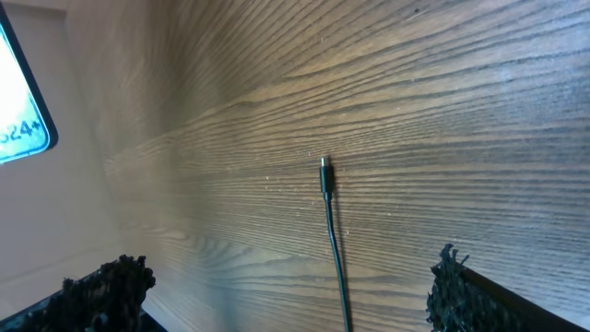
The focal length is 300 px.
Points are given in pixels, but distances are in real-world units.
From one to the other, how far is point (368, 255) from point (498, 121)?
12.9cm

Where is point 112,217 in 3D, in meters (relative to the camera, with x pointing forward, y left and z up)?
(0.847, 0.514, -0.150)

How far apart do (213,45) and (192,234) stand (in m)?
0.287

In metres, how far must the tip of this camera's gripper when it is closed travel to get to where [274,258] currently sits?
0.234

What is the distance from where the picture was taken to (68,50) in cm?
79.9

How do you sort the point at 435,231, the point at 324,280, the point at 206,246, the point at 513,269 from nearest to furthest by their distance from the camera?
the point at 513,269 < the point at 435,231 < the point at 324,280 < the point at 206,246

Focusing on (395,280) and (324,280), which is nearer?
(395,280)

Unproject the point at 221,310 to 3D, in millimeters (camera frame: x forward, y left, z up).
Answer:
(448, 106, -219)

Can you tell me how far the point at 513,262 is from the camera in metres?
0.160

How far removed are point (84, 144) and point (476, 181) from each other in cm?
93.4

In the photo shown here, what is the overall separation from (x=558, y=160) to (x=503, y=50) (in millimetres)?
58

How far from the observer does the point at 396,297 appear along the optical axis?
0.218m

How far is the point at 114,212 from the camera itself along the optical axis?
840 mm

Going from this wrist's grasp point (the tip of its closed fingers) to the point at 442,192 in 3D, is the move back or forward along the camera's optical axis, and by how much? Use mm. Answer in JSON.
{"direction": "forward", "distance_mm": 84}

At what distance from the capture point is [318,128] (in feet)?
0.779

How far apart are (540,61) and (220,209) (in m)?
0.336

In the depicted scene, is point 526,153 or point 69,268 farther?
point 69,268

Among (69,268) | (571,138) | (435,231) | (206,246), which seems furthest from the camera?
(69,268)

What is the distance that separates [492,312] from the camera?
0.069m

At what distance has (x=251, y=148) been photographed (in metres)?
0.307

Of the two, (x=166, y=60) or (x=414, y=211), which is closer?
(x=414, y=211)

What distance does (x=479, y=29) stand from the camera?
14.9 cm

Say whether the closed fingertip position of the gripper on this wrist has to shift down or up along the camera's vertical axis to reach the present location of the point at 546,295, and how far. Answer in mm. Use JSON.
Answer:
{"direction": "down", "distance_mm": 33}

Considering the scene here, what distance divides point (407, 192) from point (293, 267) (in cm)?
15.3

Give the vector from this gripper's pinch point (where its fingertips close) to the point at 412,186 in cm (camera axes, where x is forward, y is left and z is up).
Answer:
(9.7, -7.7, 2.1)

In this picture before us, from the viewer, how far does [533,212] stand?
5.86 inches

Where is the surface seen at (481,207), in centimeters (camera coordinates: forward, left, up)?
(16.5, -10.5, -2.4)
